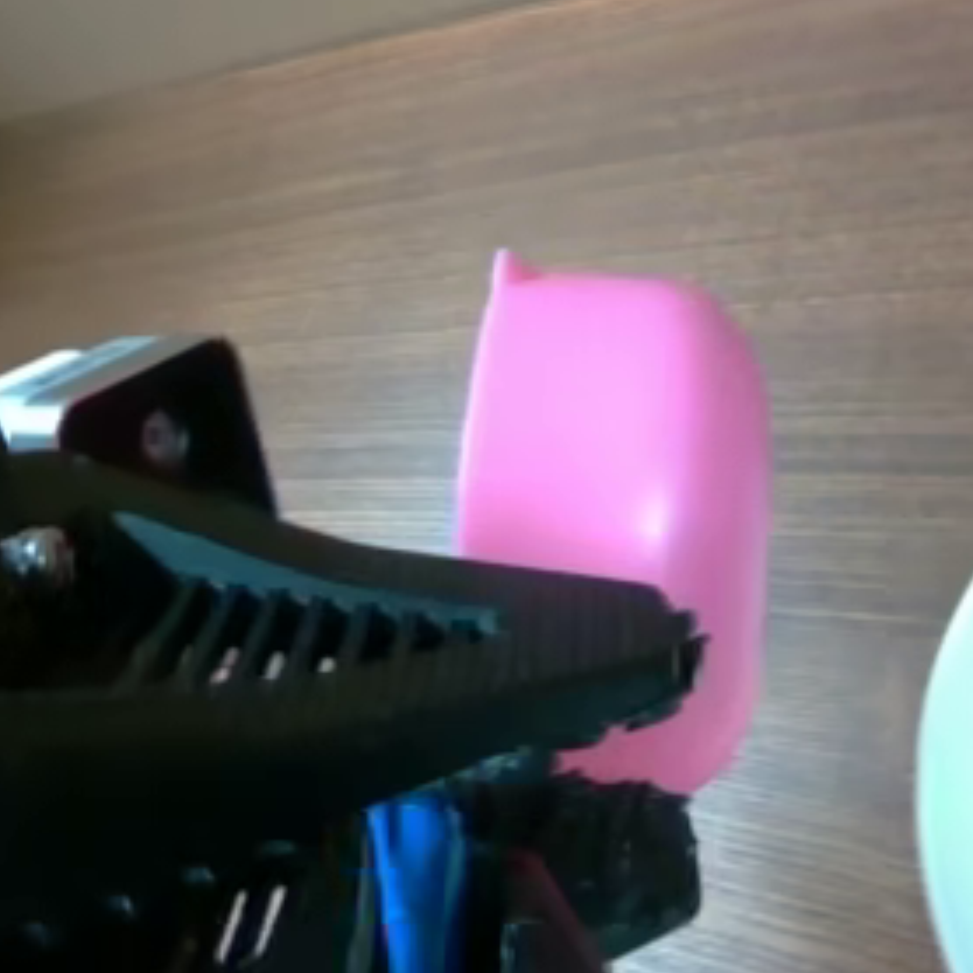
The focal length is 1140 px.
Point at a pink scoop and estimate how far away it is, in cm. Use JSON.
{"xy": [621, 414], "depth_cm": 11.7}
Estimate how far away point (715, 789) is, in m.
0.323
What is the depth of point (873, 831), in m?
0.298
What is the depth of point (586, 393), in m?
0.120
